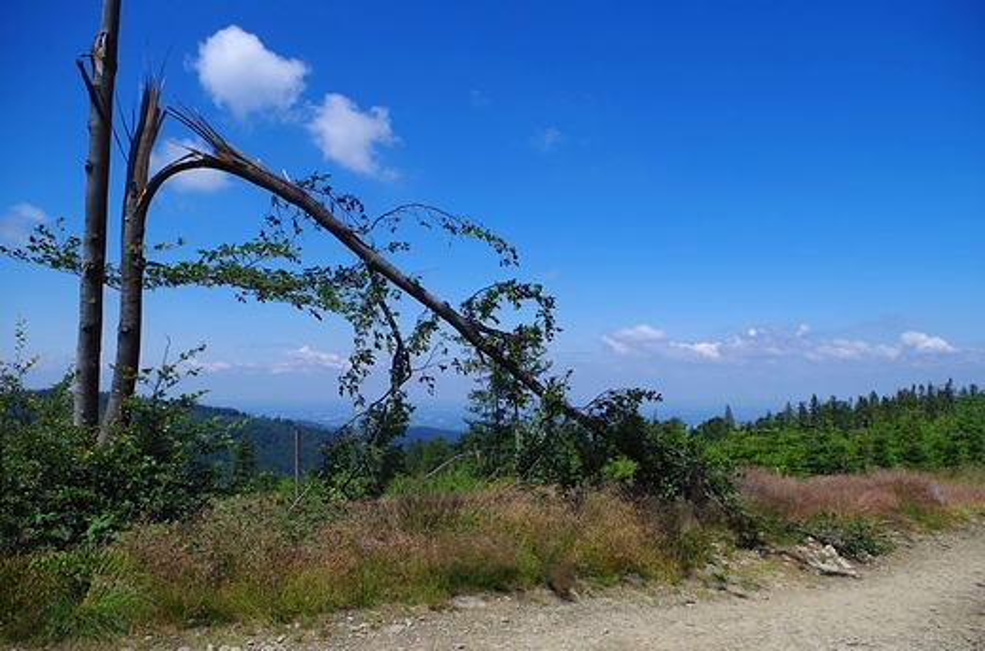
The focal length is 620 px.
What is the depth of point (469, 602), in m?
6.434
